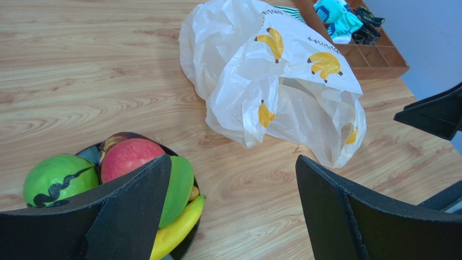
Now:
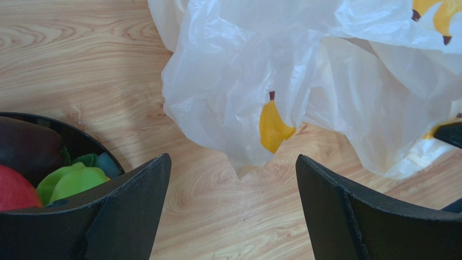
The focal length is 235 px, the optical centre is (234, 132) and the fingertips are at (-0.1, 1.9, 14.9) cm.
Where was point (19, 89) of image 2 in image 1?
[129, 130]
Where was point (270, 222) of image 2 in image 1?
[284, 210]
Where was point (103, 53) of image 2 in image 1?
[172, 110]
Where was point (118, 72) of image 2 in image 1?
[181, 119]
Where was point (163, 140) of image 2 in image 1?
[209, 157]
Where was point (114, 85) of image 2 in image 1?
[179, 126]
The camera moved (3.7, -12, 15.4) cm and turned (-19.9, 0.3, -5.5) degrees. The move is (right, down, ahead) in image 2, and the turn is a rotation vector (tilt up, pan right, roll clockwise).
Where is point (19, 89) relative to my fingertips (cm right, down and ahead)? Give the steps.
Same point in image 1: (129, 130)
Lens distortion: small
With the camera's turn undone = (129, 130) rotated by (19.9, -0.3, 5.5) degrees = (124, 33)
Shift in x = 124 - 19 = 105 px
Pixels from centre = 124 - 234 = -110 px
Depth = (focal length · move right - pixels from centre · move ahead) / shift = (235 · 3.7 - (-110) · 15.4) / 105 = (869.5 - (-1694)) / 105 = 2563.5 / 105 = 24.4 cm
Right of the camera ≈ -22.6 cm
Down from the camera ≈ -4.5 cm
Offset = (right, down, depth) - fingertips = (-22.6, -4.5, 24.4) - (-0.1, 1.9, 14.9) = (-22.5, -6.4, 9.5) cm
Between the fingers? no
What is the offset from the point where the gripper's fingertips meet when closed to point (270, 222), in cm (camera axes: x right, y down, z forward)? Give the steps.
Same point in image 1: (284, 210)
Lens distortion: small
With the camera's turn undone = (284, 210) rotated by (19.9, -0.3, 5.5) degrees = (277, 130)
Shift in y = 130 - 222 = -92 px
Pixels from centre = 130 - 132 = -2 px
Depth = (focal length · move down - pixels from centre · move ahead) / shift = (235 · (-12) - (-2) · 15.4) / (-92) = (-2820 - (-30.8)) / (-92) = -2789.2 / (-92) = 30.3 cm
Right of the camera = (x - centre x) · depth / focal length = (270 - 234) · 30.3 / 235 = 4.6 cm
Down from the camera = (y - centre y) · depth / focal length = (222 - 132) · 30.3 / 235 = 11.6 cm
Offset = (right, down, depth) - fingertips = (4.6, 11.6, 30.3) - (-0.1, 1.9, 14.9) = (4.7, 9.7, 15.4) cm
Between the fingers? no
